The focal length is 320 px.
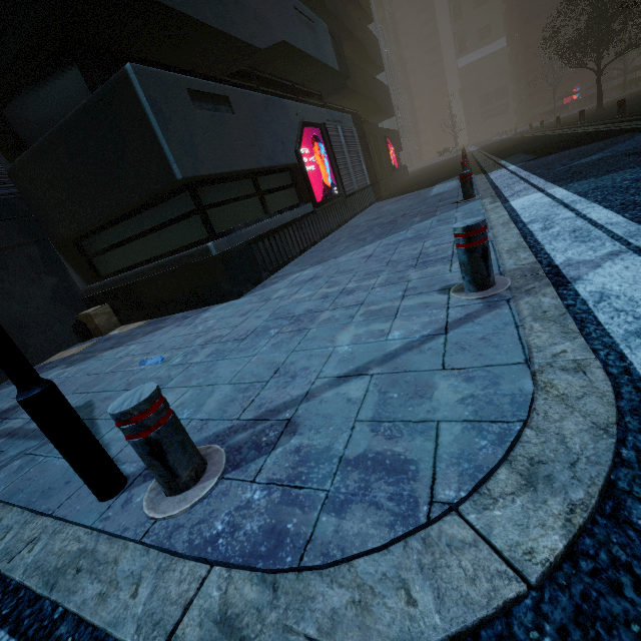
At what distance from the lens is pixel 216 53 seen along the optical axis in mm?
6902

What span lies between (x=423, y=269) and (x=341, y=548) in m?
3.00

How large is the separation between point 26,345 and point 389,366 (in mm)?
7237

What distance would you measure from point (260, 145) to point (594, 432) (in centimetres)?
731

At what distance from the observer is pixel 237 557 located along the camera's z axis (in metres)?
1.22

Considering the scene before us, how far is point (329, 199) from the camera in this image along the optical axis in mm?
9352

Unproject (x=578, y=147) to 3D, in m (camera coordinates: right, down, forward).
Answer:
(6.95, -4.65, 8.63)

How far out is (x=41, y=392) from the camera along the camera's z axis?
1.57 meters

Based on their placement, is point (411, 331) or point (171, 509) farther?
point (411, 331)

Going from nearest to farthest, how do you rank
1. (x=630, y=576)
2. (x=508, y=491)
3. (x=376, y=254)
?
1. (x=630, y=576)
2. (x=508, y=491)
3. (x=376, y=254)

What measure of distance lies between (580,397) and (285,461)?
1366 millimetres

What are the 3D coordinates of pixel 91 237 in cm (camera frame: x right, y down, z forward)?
(-491, -177, 688)

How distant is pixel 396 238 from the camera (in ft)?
18.3

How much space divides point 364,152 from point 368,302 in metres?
12.4

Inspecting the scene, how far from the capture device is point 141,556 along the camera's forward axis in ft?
4.62

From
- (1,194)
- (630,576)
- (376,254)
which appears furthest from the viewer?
(1,194)

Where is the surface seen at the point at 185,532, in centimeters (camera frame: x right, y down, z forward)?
(-59, 93, 141)

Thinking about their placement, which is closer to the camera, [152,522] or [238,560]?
[238,560]

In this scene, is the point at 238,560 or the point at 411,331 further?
the point at 411,331

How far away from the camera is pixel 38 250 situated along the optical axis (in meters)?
6.45

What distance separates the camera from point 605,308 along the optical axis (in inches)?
77.7

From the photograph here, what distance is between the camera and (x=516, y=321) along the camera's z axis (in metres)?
2.04

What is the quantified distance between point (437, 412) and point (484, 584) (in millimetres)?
714
